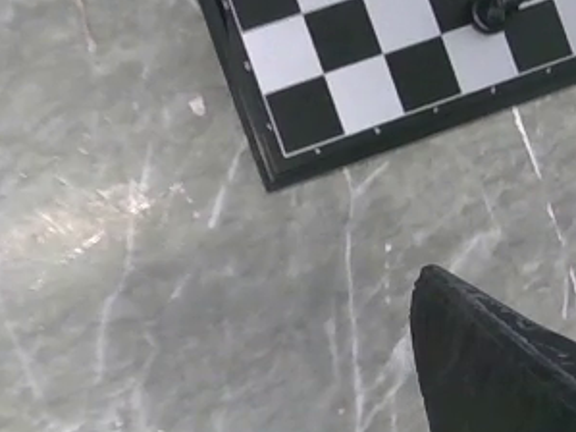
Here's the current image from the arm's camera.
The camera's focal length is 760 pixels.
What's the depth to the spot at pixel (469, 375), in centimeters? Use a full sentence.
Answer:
In this image, the depth of the spot at pixel (469, 375) is roughly 11.6 cm.
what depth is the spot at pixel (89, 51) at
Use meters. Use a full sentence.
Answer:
Looking through the camera, the spot at pixel (89, 51) is about 0.412 m away.
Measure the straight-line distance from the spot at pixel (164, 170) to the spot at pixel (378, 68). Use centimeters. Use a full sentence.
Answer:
distance from the spot at pixel (164, 170) to the spot at pixel (378, 68) is roughly 13.1 cm
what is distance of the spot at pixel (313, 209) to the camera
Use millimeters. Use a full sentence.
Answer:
The spot at pixel (313, 209) lies at roughly 432 mm from the camera.
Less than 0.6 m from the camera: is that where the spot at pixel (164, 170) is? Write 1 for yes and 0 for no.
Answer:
1
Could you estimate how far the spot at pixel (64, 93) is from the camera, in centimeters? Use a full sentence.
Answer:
From where the picture was taken, the spot at pixel (64, 93) is about 40.9 cm away.
